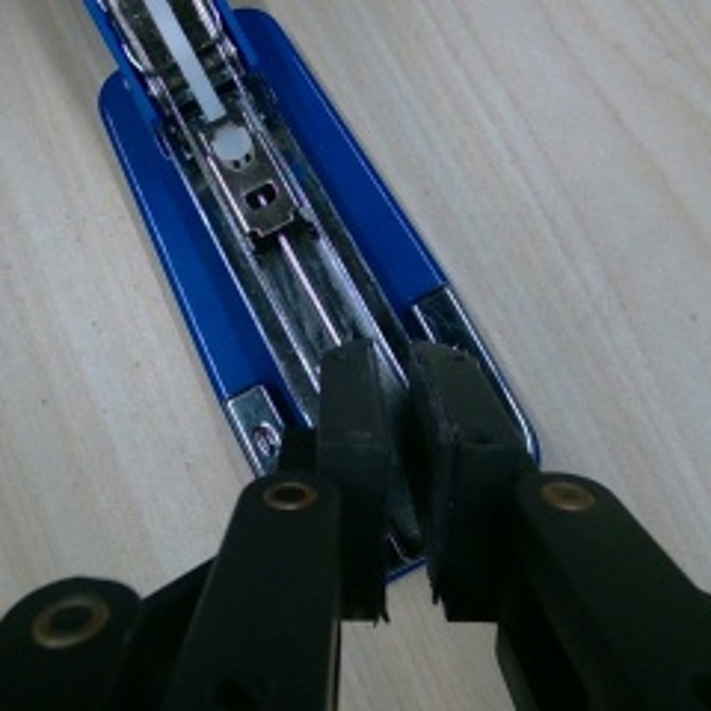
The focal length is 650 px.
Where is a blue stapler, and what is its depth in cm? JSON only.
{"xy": [300, 268], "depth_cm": 12.7}
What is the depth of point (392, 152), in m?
0.16
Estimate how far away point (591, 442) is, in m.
0.14
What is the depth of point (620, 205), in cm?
15.2
